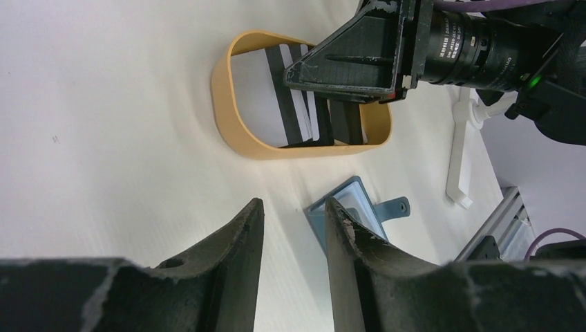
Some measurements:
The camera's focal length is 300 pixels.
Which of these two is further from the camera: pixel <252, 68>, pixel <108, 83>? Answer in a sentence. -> It's pixel <252, 68>.
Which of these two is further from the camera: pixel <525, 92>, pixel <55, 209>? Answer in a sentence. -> It's pixel <525, 92>.
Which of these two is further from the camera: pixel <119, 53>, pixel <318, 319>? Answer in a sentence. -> It's pixel <318, 319>.
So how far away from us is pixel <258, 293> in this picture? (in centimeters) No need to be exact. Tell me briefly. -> Estimated at 24 cm.
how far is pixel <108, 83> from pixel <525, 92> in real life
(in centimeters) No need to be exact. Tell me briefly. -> Somewhere around 31 cm.
